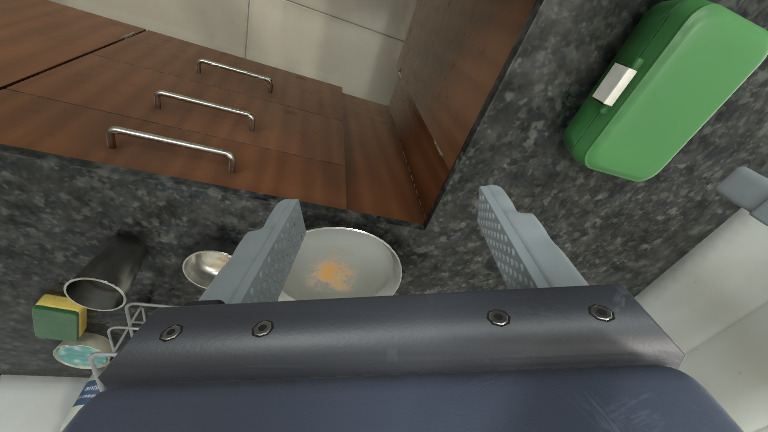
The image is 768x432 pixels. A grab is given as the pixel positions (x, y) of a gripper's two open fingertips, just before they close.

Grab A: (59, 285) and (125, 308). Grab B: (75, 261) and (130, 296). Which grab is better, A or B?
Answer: B

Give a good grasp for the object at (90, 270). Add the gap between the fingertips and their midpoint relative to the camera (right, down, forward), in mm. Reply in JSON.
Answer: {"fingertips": [[71, 265], [139, 290]], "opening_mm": 90, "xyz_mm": [-411, 93, 489]}

